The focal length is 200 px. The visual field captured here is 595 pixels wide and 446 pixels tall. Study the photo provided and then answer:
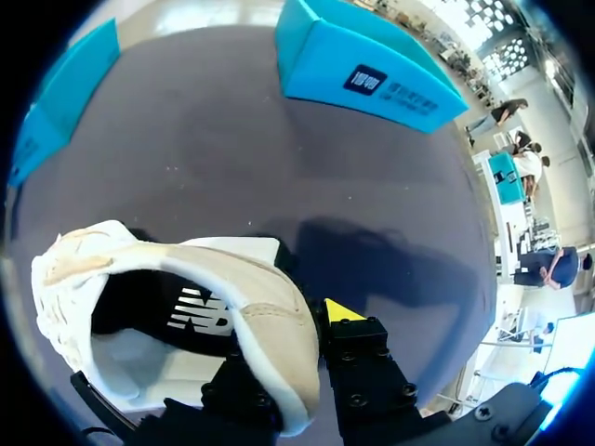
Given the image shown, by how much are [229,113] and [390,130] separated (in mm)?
283

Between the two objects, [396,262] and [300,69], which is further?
[396,262]

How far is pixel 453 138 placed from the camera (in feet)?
1.479

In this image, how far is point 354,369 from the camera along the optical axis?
0.203 feet

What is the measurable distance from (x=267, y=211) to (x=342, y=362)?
0.174 meters

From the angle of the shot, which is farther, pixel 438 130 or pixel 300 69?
pixel 438 130

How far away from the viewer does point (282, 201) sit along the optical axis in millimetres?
219

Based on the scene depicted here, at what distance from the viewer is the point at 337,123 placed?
273mm

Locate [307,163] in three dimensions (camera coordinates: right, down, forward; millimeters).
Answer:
(-4, -82, 240)

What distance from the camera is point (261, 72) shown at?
246mm

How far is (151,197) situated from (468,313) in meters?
0.638

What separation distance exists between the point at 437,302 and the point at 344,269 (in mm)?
217

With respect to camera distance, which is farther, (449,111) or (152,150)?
(449,111)

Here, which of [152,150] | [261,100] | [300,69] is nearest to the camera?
[152,150]

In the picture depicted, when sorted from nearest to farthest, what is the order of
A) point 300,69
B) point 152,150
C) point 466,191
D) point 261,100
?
point 152,150
point 300,69
point 261,100
point 466,191

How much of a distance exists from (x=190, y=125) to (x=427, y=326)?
18.85 inches

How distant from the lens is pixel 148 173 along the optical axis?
0.166 m

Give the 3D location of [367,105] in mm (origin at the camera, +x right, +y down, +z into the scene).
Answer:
(100, -214, 283)

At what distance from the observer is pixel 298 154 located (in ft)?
0.782

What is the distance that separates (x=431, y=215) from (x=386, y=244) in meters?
0.140

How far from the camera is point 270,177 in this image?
0.720 ft

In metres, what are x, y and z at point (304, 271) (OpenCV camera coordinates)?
(-0.007, 0.048, 0.213)

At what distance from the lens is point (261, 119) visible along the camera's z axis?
23.0cm
